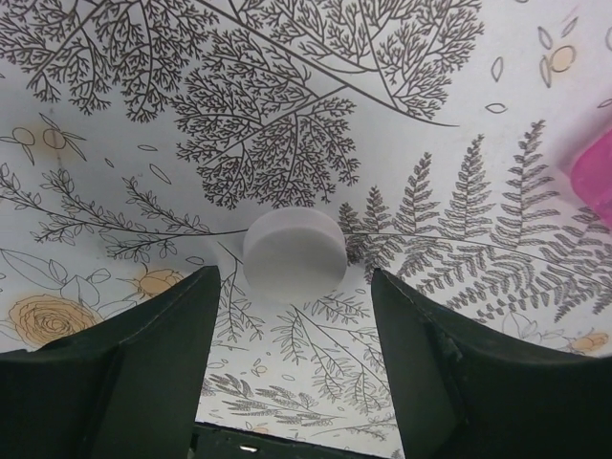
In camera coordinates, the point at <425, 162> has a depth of 5 in.
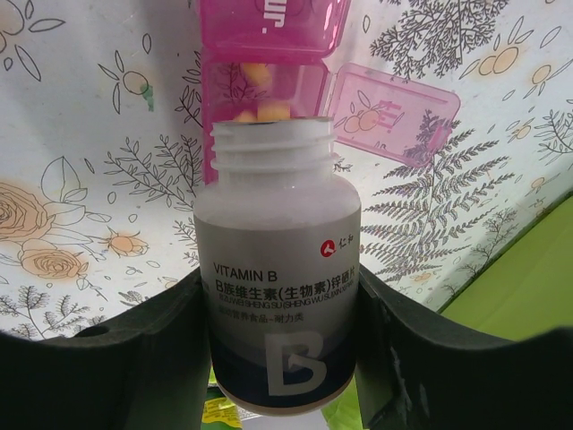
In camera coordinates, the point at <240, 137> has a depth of 3 in.
